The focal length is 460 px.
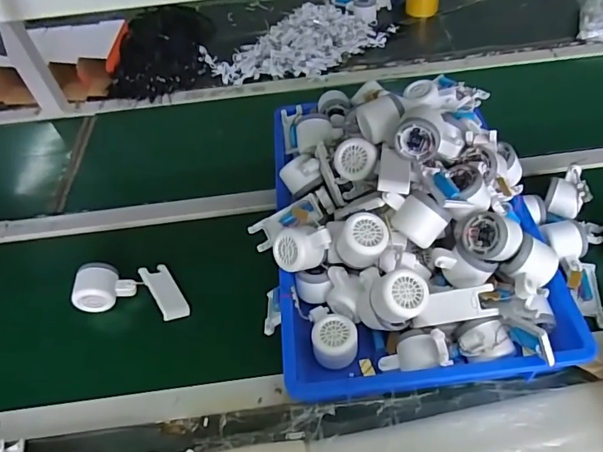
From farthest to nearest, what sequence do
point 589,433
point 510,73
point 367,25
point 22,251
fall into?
point 367,25
point 510,73
point 22,251
point 589,433

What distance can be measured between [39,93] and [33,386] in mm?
615

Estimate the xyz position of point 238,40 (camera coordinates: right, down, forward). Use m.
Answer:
(-0.155, -0.463, 1.174)

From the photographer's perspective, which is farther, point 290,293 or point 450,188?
point 290,293

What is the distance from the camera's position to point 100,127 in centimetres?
99.5

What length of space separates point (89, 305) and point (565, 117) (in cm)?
109.5

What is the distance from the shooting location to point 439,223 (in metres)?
0.548

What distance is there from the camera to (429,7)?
1.172 meters

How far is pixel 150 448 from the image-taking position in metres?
0.575

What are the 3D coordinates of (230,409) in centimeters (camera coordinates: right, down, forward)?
(-8.9, 23.3, 59.8)

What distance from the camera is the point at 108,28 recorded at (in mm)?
1164

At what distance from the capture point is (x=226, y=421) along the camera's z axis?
58.6 centimetres

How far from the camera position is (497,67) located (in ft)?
3.354

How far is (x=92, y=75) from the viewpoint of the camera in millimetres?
1099

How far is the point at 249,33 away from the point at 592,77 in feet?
2.769

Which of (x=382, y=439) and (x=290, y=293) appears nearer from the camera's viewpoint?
(x=382, y=439)

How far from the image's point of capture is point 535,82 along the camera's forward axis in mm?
1051

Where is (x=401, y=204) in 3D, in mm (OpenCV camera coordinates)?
(122, -27, 561)

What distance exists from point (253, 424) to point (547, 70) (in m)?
0.989

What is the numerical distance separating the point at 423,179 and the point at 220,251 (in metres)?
0.382

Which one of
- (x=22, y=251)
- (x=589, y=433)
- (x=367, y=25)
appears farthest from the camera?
(x=367, y=25)

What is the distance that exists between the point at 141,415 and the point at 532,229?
57.9 cm

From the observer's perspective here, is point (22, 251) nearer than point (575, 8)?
Yes
